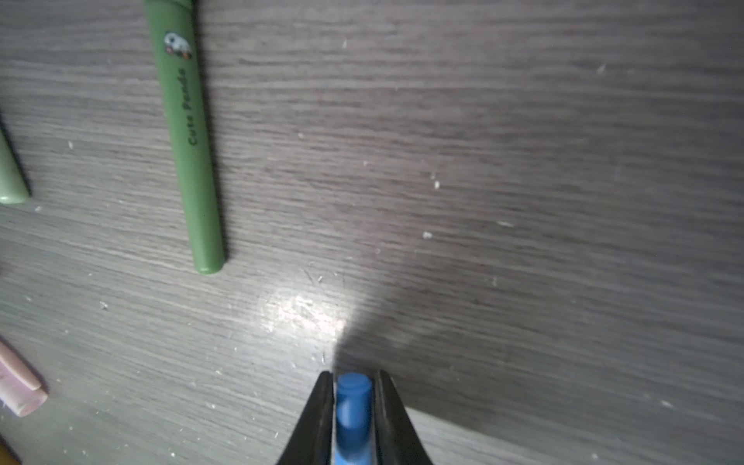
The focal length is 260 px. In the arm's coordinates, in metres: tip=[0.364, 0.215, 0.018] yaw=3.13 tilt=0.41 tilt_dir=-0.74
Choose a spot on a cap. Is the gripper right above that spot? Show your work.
Cap: at (353, 398)
Where the gripper would land: (352, 383)
Offset right in the image ≈ 0.003 m
Offset up in the image ≈ 0.003 m
Image right, in the arm's axes = (cos(yaw), sin(yaw)) = (cos(3.13), sin(3.13)) = (-1.000, 0.012)
Image up, in the arm's axes = (-sin(yaw), cos(yaw)) = (-0.012, -1.000)
Move = offset right * image right + offset up * image up = 0.003 * (-1.000, 0.012) + 0.003 * (-0.012, -1.000) = (-0.003, -0.003) m
Goal = tip + move = (0.364, 0.215) + (-0.003, -0.003) = (0.361, 0.212) m
Length of the move = sqrt((-0.003)^2 + (-0.003)^2) = 0.004 m
Lined up (within 0.02 m)? 0.004 < 0.02, so yes
